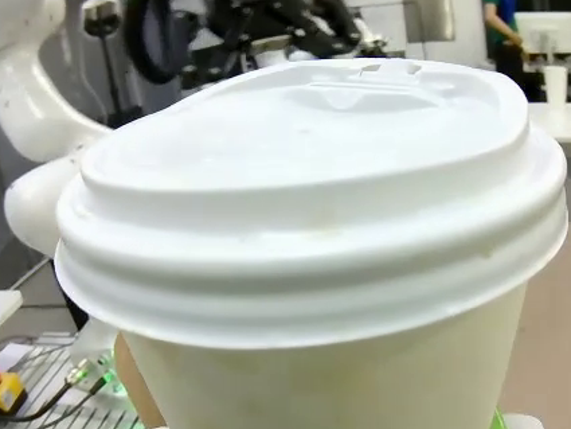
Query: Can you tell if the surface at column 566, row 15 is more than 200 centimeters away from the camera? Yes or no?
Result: yes
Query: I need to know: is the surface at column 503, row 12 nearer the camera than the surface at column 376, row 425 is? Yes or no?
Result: no
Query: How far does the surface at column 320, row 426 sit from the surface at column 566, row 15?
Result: About 535.0 centimeters apart.
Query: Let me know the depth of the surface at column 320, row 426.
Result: Depth: 6.4 centimeters.
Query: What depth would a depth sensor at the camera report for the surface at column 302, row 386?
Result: The camera is 6.0 centimeters from the surface at column 302, row 386.
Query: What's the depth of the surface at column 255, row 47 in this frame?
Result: Looks like 36.6 centimeters.
